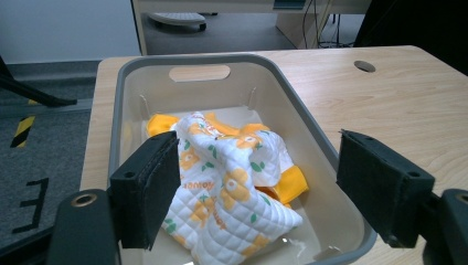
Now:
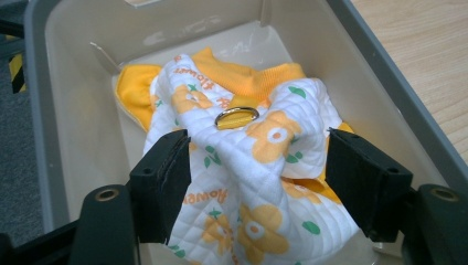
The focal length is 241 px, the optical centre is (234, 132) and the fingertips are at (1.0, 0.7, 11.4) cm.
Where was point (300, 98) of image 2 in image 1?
[265, 134]
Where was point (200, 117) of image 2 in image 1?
[205, 137]
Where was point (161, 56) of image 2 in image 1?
[181, 114]
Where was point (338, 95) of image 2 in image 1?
[292, 150]
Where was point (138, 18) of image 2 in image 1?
[174, 88]
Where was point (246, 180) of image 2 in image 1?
[230, 157]
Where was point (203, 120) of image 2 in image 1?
[207, 138]
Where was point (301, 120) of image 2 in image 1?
[264, 139]
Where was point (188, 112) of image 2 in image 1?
[198, 134]
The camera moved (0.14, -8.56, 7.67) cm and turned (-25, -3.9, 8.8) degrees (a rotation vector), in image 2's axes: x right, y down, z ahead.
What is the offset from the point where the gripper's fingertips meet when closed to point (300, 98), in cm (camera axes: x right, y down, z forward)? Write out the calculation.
In image 1: (265, 134)
Lens distortion: small
With the camera's turn undone = (265, 134) rotated by (25, 3.9, -8.8) degrees = (277, 15)
Parallax in y = 15 − 98 = -83 px
Pixels from centre = 15 − 132 = -117 px
Depth = (focal length × move down − pixels from centre × move ahead) ÷ parallax = (241 × (-8.56) − (-117) × 7.67) ÷ (-83) = (-2062.96 − (-897.39)) ÷ (-83) = -1165.57 ÷ (-83) = 14.0 cm
Right of the camera = (x − centre x) × depth ÷ focal length = (300 − 234) × 14.0 ÷ 241 = 3.8 cm
Down from the camera = (y − centre y) × depth ÷ focal length = (98 − 132) × 14.0 ÷ 241 = -2.0 cm
From the fingertips = (right, down, depth) − fingertips = (3.8, -2.0, 14.0) − (1.0, 0.7, 11.4) = (2.8, -2.7, 2.6) cm
Would the fingertips close on that exact spot? no
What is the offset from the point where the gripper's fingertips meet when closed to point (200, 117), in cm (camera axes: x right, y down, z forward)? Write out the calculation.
In image 1: (205, 137)
Lens distortion: small
With the camera's turn undone = (205, 137) rotated by (25, 3.9, -8.8) degrees = (212, 30)
Parallax in y = 30 − 117 = -87 px
Pixels from centre = 30 − 132 = -102 px
Depth = (focal length × move down − pixels from centre × move ahead) ÷ parallax = (241 × (-8.56) − (-102) × 7.67) ÷ (-87) = (-2062.96 − (-782.34)) ÷ (-87) = -1280.62 ÷ (-87) = 14.7 cm
Right of the camera = (x − centre x) × depth ÷ focal length = (200 − 234) × 14.7 ÷ 241 = -2.1 cm
Down from the camera = (y − centre y) × depth ÷ focal length = (117 − 132) × 14.7 ÷ 241 = -0.9 cm
From the fingertips = (right, down, depth) − fingertips = (-2.1, -0.9, 14.7) − (1.0, 0.7, 11.4) = (-3.1, -1.6, 3.3) cm
Would the fingertips close on that exact spot? no
